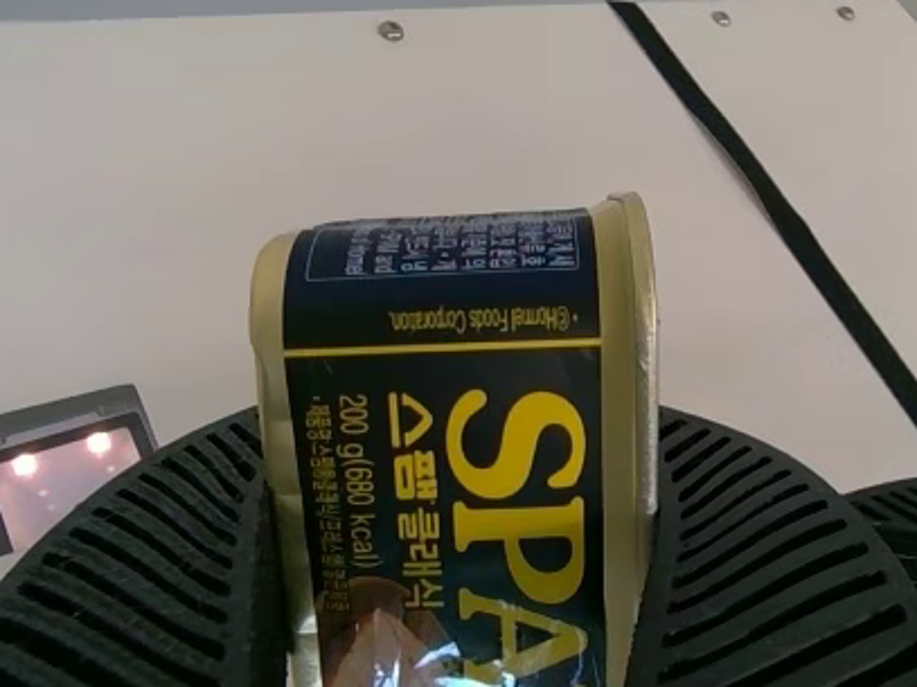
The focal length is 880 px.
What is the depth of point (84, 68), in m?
0.390
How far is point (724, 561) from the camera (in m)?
0.098
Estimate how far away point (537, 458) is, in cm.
10.8
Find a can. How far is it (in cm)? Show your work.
Location: (460, 381)
Endpoints: (282, 545), (652, 509)
Size in the image = √((652 - 282)² + (545 - 509)²) = 372 px
Physical size ≈ 4.7 cm
Depth = focal length × physical size / size in the image = 880 × 4.7 / 372 = 11.1 cm
